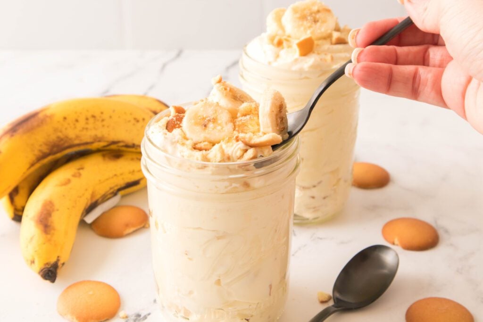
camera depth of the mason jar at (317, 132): 61.3 cm.
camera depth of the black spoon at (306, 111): 54.2 cm.
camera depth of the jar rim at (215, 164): 47.6 cm.
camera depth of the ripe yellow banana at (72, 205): 61.4 cm.
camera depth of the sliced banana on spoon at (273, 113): 49.0 cm.
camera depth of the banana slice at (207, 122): 49.6 cm.
